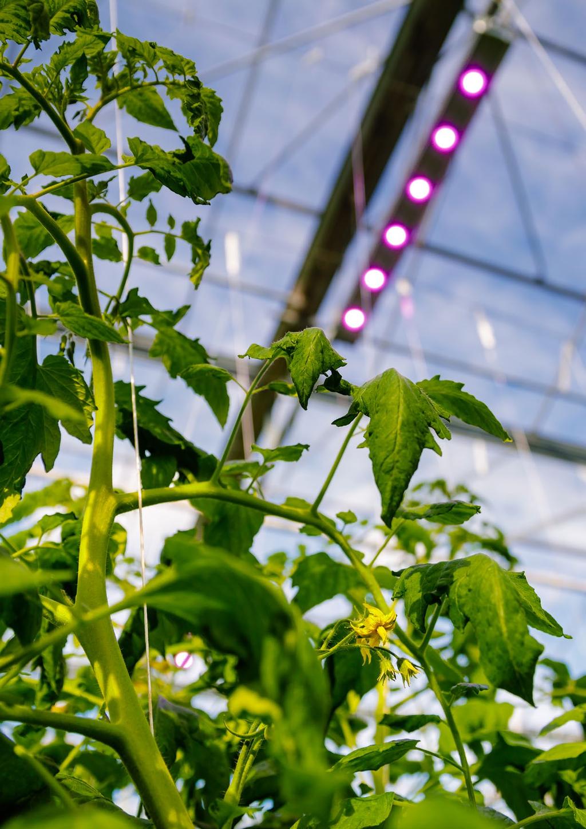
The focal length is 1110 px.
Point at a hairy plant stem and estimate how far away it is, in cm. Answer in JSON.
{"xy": [339, 541], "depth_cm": 60.1}
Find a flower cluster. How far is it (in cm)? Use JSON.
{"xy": [378, 638], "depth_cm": 57.0}
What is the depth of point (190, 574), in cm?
38.2
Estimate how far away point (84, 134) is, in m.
0.60
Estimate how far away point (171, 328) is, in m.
0.71
